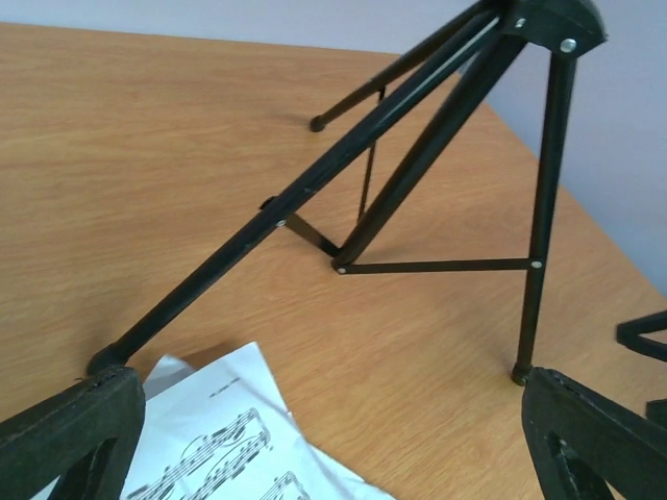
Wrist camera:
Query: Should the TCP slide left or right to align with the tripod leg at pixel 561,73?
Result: right
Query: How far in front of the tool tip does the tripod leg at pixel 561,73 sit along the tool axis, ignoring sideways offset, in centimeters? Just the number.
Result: 15.3
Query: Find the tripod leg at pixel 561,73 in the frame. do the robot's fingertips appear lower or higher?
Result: lower
